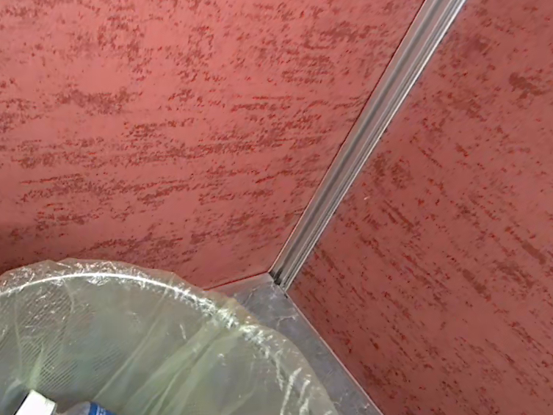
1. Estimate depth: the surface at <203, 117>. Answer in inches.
approx. 20.9 in
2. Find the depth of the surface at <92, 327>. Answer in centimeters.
approx. 34.8 cm
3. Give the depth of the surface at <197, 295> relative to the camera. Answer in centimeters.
approx. 35.3 cm
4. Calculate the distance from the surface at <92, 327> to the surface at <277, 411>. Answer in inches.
approx. 5.6 in
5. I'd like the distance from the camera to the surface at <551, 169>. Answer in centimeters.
approx. 63.4 cm
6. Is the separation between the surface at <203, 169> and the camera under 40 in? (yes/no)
yes
